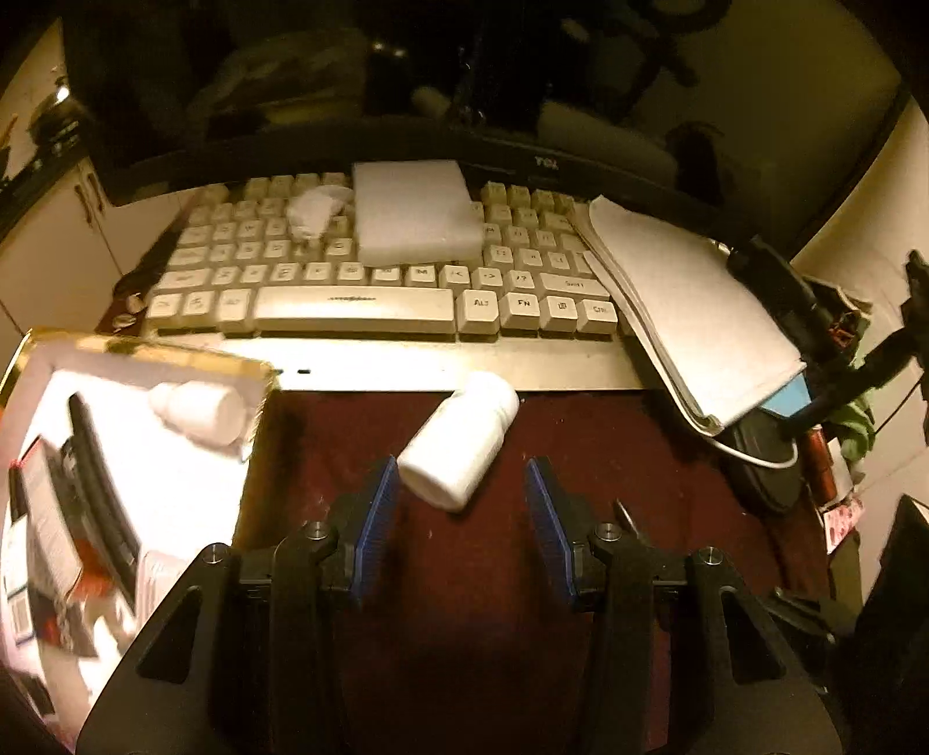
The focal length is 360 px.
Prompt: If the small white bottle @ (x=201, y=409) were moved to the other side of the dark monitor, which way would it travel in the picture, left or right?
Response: Right

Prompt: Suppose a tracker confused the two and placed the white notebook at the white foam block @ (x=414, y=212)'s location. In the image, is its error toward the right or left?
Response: Left

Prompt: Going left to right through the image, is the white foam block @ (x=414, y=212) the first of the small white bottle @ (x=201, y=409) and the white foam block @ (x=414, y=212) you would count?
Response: No

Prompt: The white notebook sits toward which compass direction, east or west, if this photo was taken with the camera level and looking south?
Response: West

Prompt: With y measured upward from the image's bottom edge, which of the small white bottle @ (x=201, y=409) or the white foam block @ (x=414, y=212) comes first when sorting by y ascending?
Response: The small white bottle

